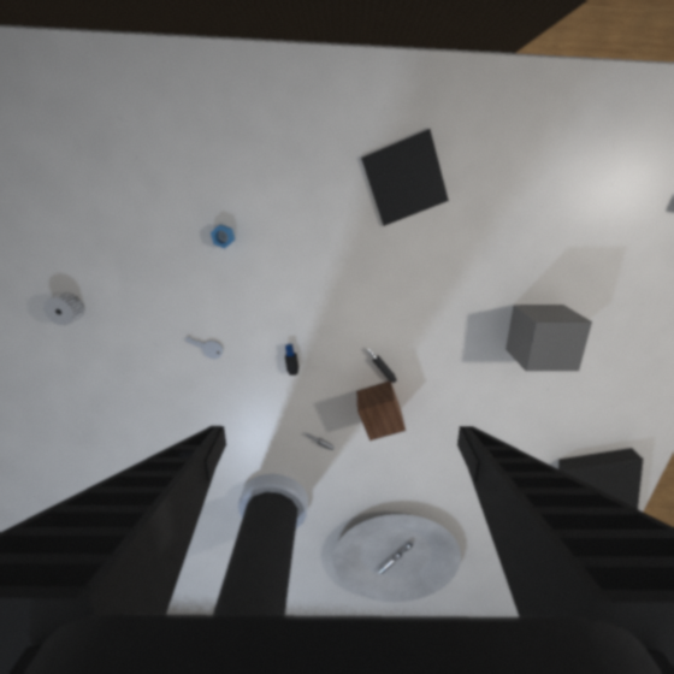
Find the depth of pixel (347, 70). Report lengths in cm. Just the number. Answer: 31.5
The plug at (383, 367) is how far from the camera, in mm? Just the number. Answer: 414
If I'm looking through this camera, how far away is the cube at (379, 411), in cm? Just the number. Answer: 39.8
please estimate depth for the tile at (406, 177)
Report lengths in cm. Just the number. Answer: 34.4
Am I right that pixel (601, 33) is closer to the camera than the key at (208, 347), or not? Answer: No.
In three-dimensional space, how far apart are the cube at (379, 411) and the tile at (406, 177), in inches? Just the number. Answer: 9.1
